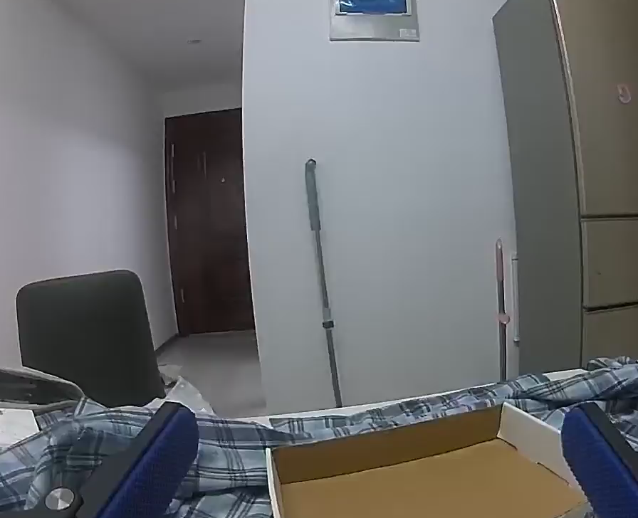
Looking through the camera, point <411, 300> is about 149.7 centimetres away.
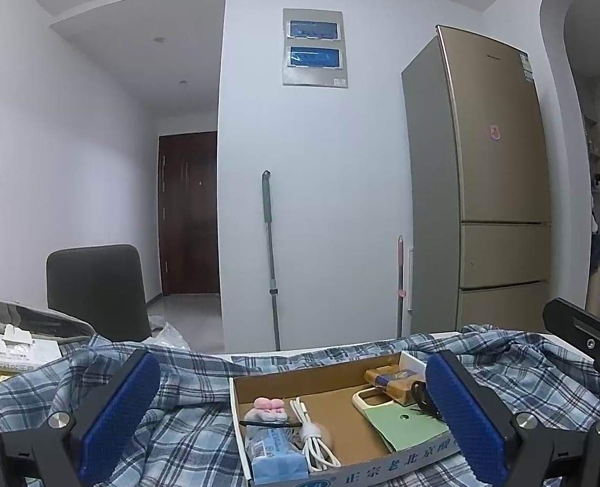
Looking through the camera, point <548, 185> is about 108.1 centimetres away.
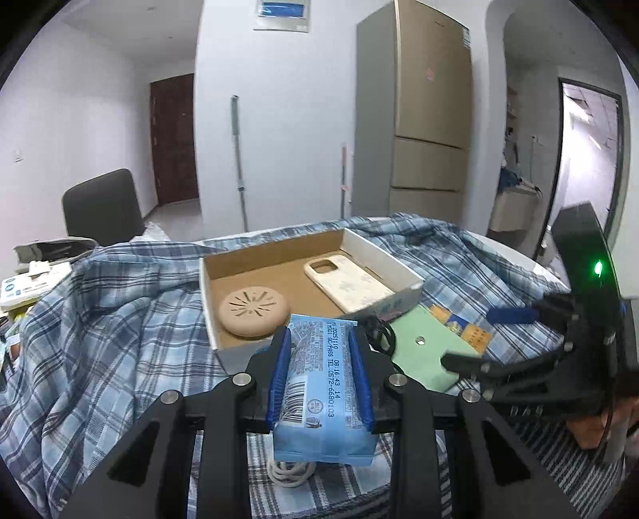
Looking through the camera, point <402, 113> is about 89.9 centimetres away.
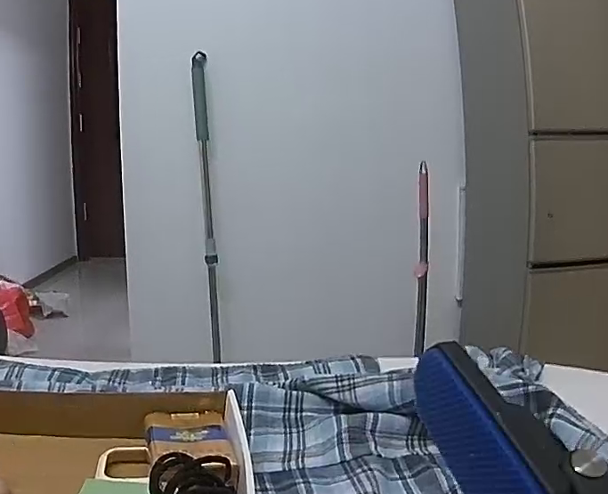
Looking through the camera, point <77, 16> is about 381.6 centimetres away.
